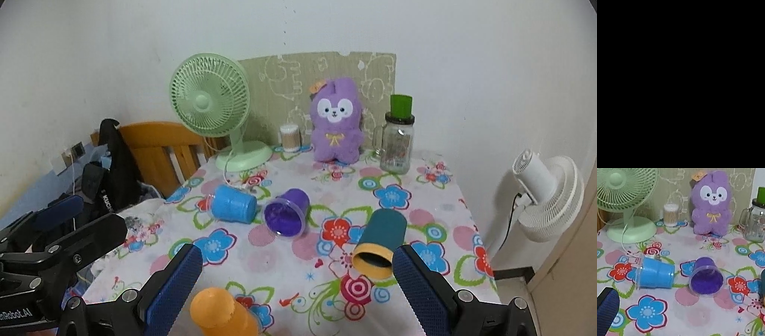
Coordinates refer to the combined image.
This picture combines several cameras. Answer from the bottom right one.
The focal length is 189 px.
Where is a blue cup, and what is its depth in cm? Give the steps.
Pixel: (655, 273)
Edges: (633, 272), (674, 273)
Apparent size = sqrt((674 - 633)**2 + (273 - 272)**2) = 41 px
True size ~ 8.8 cm
Depth = focal length * true size / apparent size = 189 * 8.8 / 41 = 40.6 cm
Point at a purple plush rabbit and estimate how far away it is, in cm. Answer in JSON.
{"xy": [711, 203], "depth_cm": 60.6}
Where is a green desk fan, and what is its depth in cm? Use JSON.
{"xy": [620, 181], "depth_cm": 42.3}
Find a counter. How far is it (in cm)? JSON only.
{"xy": [663, 330], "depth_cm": 31.4}
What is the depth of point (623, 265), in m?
0.47
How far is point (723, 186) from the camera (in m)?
0.62
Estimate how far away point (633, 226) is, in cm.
60.4
